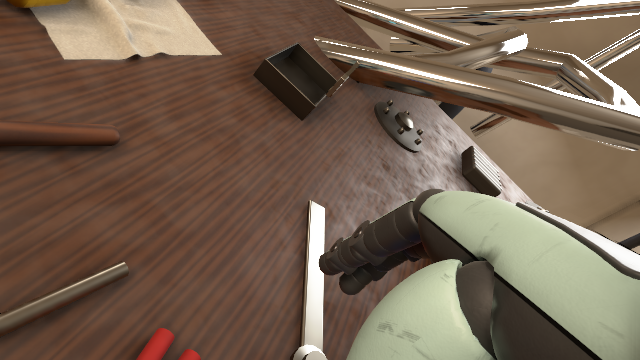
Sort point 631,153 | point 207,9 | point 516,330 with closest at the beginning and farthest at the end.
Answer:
point 516,330 → point 207,9 → point 631,153

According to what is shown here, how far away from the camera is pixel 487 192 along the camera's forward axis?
1193mm

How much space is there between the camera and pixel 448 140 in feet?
4.37

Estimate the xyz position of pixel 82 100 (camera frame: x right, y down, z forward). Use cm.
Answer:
(-28.2, -9.4, 45.2)

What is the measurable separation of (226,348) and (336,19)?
3.936 ft

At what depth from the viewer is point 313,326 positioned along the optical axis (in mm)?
464

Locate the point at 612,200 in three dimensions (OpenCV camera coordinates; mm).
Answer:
(2124, 149, 2768)

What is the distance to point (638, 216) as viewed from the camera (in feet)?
8.60

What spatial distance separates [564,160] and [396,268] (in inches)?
104.11

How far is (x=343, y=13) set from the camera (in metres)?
1.43

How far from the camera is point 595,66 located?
1.60 meters

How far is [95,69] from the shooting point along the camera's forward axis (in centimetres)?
49.3

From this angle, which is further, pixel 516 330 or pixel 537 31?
pixel 537 31

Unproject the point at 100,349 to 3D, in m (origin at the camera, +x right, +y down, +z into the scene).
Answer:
(-0.183, 0.141, 0.318)

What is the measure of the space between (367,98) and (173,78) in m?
0.60

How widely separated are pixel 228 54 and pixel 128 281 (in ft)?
1.62

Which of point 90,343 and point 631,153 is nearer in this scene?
point 90,343

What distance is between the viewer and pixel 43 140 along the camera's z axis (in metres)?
0.38

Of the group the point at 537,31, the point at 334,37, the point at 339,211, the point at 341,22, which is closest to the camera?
the point at 339,211

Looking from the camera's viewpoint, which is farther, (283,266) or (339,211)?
(339,211)

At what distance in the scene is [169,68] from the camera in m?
0.59

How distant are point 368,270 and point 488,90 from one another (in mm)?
938
